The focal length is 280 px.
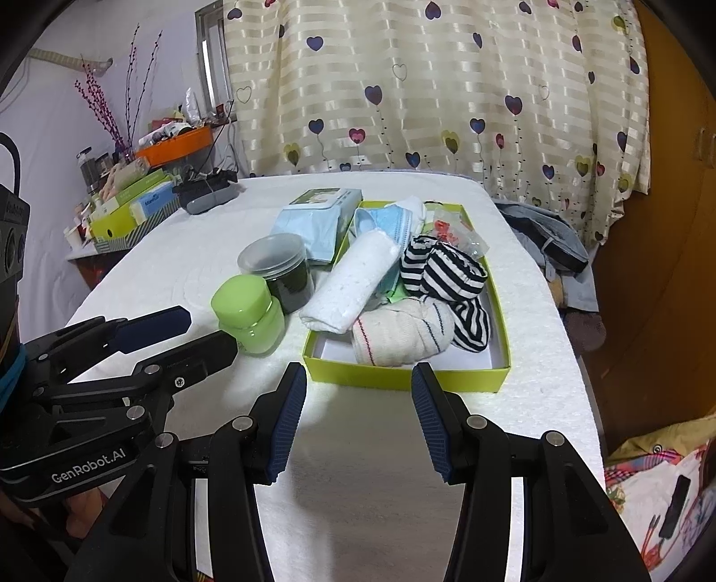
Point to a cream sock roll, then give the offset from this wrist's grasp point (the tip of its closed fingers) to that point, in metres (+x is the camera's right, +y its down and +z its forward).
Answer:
(403,331), offset (0.031, -0.015, 0.058)

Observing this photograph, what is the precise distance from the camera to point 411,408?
18.9cm

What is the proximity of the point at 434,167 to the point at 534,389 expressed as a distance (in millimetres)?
728

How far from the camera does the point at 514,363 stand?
0.668 ft

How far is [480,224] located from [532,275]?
136mm

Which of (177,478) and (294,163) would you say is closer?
(177,478)

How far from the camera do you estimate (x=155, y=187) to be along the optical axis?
0.58m

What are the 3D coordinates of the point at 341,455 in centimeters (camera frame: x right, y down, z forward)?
(-1.0, 10.6, 16.7)

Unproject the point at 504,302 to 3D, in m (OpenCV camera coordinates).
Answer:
(0.155, 0.002, 0.258)

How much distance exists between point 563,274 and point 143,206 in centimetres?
108.7

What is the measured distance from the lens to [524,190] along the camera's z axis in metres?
0.75

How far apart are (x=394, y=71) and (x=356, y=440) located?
2.559ft

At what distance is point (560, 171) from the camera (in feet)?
2.06

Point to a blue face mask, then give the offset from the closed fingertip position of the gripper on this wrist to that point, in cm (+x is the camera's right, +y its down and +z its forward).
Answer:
(389, 222), offset (3.0, -10.9, 11.9)

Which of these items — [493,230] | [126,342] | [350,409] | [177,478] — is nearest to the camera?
[177,478]

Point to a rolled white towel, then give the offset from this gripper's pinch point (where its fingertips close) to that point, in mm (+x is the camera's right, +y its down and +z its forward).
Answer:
[354,282], offset (-3, -49, 68)

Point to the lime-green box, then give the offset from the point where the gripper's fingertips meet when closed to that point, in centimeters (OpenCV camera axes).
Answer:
[403, 378], offset (3.2, 1.9, 5.8)

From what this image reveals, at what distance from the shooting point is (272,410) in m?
0.09

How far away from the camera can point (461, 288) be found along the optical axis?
0.669 ft

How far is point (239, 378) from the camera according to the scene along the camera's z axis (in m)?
0.22

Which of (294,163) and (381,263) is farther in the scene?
(294,163)
